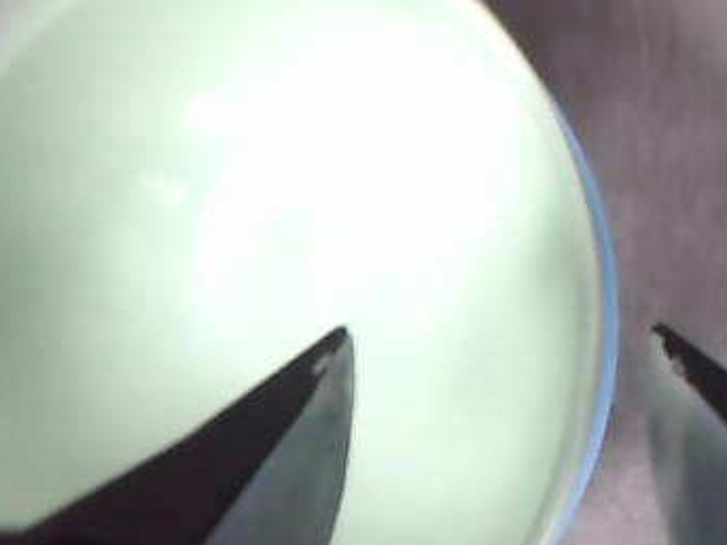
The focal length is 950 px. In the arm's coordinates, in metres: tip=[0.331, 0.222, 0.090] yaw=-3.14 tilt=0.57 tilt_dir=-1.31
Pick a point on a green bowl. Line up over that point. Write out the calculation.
Green bowl: at (227, 128)
Spot straight below the gripper: (541, 348)
Error right in the image ≈ -0.069 m
Error up in the image ≈ 0.045 m
Image right, in the arm's axes = (cos(yaw), sin(yaw)) = (cos(-3.14), sin(-3.14)) = (-1.000, -0.002)
Image up, in the arm's axes = (-sin(yaw), cos(yaw)) = (0.002, -1.000)
Move = error right × image right + error up × image up = -0.069 × (-1.000, -0.002) + 0.045 × (0.002, -1.000) = (0.069, -0.045) m
Goal = tip + move = (0.331, 0.222) + (0.069, -0.045) = (0.400, 0.177) m
Distance to move = √(0.069² + (-0.045)²) = 0.082 m
Lined up already (within 0.02 m)? 0.082 ≥ 0.02, so no
